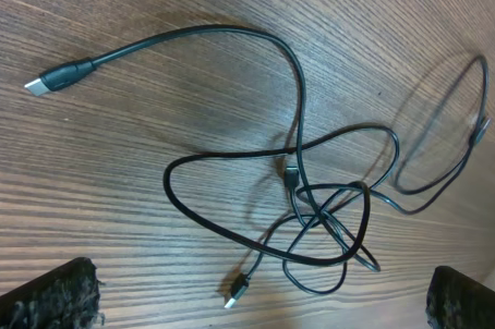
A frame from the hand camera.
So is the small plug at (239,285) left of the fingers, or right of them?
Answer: Left
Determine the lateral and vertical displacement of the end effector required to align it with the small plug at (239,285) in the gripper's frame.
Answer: 0.9 inches left, 6.1 inches down
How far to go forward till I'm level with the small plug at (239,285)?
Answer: 5.7 inches
